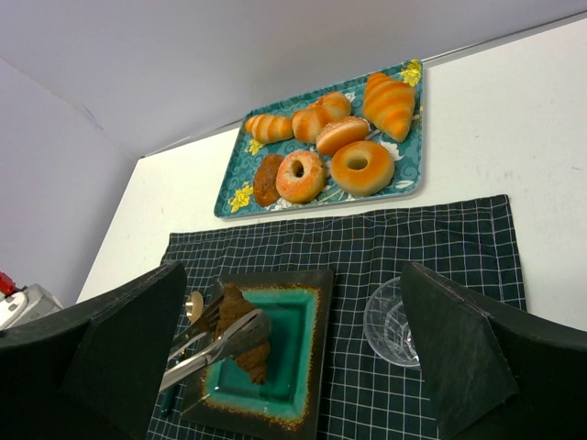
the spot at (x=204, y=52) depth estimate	68.6cm.
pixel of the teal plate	(x=295, y=353)
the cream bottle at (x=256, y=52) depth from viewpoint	No cream bottle visible.
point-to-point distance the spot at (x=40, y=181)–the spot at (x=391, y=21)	80.1cm.
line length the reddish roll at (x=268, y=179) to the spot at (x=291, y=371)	31.3cm.
